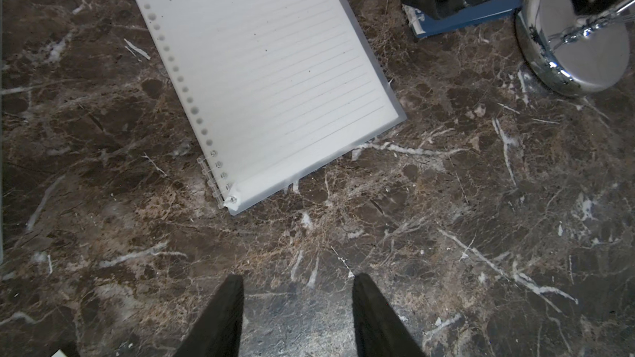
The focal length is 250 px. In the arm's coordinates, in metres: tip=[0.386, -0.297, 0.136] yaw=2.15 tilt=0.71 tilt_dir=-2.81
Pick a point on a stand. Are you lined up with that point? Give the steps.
Stand: at (575, 55)
Where the gripper would land if it went straight down: (267, 243)
Error right in the image: about 0.344 m
Error up in the image: about 0.186 m
Image right, in the arm's axes = (cos(yaw), sin(yaw)) = (cos(2.15), sin(2.15)) = (-0.547, 0.837)
Image up, in the arm's axes = (-sin(yaw), cos(yaw)) = (-0.837, -0.547)
Move = error right * image right + error up * image up = 0.344 * (-0.547, 0.837) + 0.186 * (-0.837, -0.547) = (-0.344, 0.186) m
New position = tip + move = (0.386, -0.297) + (-0.344, 0.186) = (0.042, -0.111) m
Length of the move = sqrt((-0.344)^2 + 0.186^2) = 0.391 m
Lined up (within 0.02 m)? 0.391 >= 0.02, so no
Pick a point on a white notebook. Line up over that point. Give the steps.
White notebook: at (252, 41)
Where the gripper would land if it went straight down: (267, 243)
Error right in the image: about -0.020 m
Error up in the image: about 0.171 m
Image right, in the arm's axes = (cos(yaw), sin(yaw)) = (cos(2.15), sin(2.15)) = (-0.547, 0.837)
Image up, in the arm's axes = (-sin(yaw), cos(yaw)) = (-0.837, -0.547)
Move = error right * image right + error up * image up = -0.020 * (-0.547, 0.837) + 0.171 * (-0.837, -0.547) = (-0.132, -0.110) m
New position = tip + move = (0.386, -0.297) + (-0.132, -0.110) = (0.254, -0.407) m
Length of the move = sqrt((-0.132)^2 + (-0.110)^2) = 0.172 m
Already lined up (within 0.02 m)? 0.172 >= 0.02, so no
